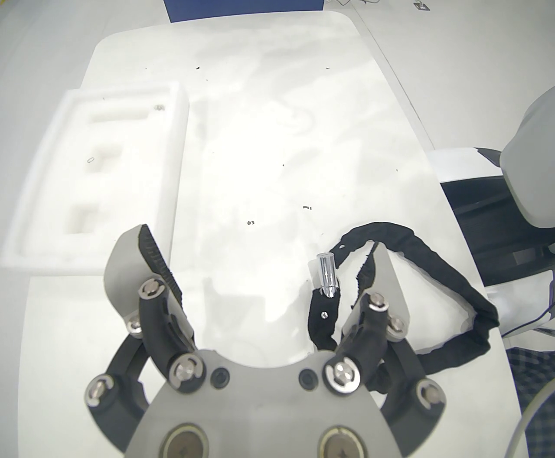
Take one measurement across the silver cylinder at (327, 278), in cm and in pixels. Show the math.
Real span: about 4.9 cm
Edge pixels: (325, 253), (330, 297)
Apparent span = sqrt((330 - 325)^2 + (297 - 253)^2) = 44 px
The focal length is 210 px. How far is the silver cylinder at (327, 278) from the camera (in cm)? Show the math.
Depth = focal length * real span / apparent span = 210 * 4.9 / 44 = 23.4 cm
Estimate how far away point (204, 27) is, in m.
0.440
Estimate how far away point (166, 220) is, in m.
0.259
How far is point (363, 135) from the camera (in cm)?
33.3
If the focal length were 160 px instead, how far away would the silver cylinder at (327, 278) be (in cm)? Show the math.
Depth = focal length * real span / apparent span = 160 * 4.9 / 44 = 17.8 cm
